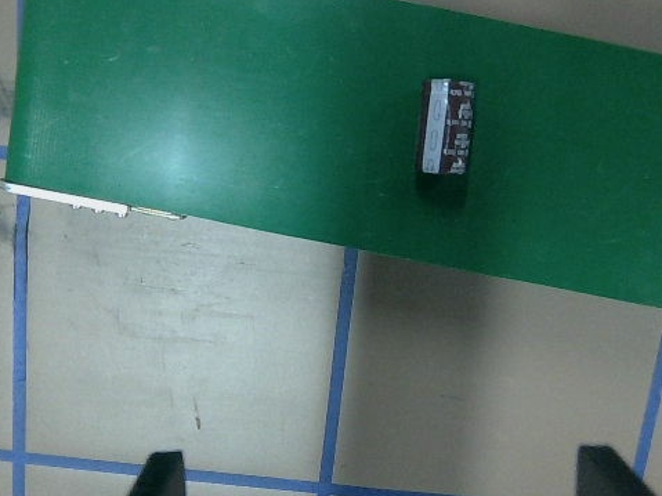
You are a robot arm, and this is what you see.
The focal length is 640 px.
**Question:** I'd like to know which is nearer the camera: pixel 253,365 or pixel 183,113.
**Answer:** pixel 183,113

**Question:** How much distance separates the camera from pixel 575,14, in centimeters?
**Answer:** 43.3 centimeters

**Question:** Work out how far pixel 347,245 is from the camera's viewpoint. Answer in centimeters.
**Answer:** 39.7 centimeters

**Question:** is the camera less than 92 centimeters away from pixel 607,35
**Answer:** yes

